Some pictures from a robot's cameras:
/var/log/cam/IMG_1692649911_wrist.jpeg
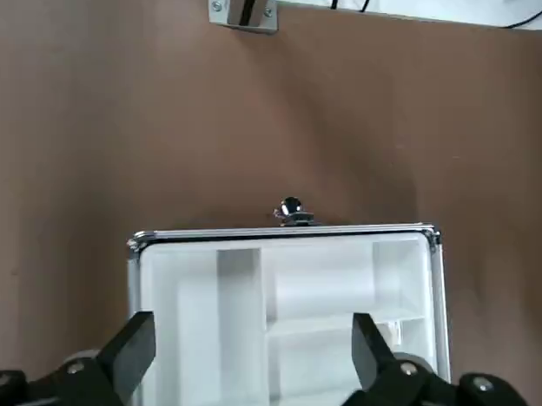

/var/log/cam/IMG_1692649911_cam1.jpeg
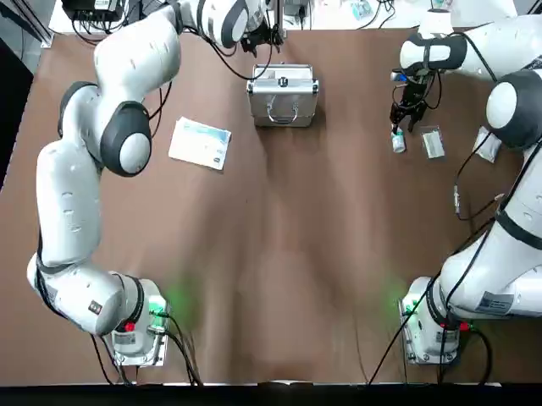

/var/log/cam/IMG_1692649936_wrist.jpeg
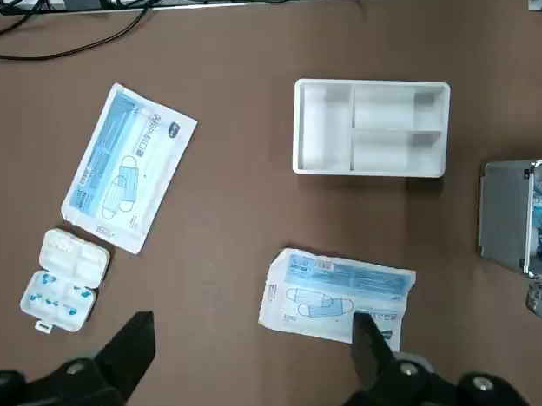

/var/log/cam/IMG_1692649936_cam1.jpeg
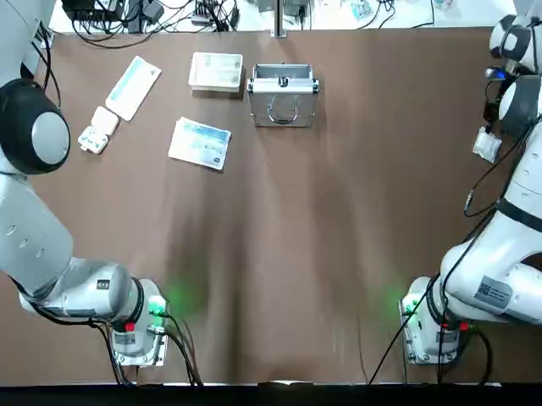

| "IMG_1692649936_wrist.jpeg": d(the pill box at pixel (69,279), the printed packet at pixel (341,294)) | 46 centimeters |
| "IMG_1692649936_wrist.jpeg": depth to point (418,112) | 54 centimeters |
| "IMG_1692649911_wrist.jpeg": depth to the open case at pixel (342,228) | 27 centimeters |
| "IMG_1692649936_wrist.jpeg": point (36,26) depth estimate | 55 centimeters |
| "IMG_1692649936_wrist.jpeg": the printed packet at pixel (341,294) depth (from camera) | 56 centimeters |
